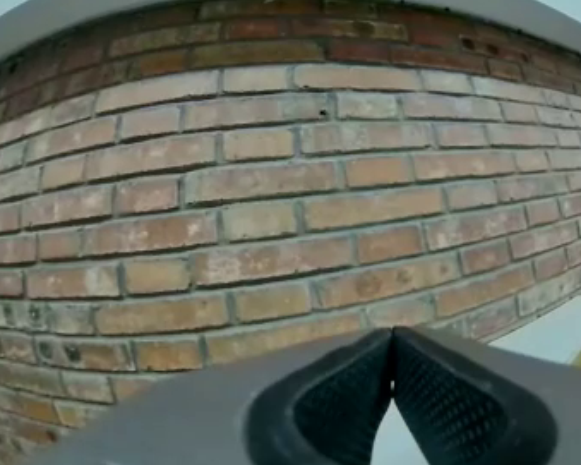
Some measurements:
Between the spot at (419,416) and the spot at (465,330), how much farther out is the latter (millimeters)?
The spot at (465,330) is 276 mm farther back.
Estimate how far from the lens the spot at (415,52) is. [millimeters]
Around 385 mm.
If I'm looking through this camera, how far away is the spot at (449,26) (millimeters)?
Depth: 381 mm.
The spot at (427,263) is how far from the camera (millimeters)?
369 mm, roughly.
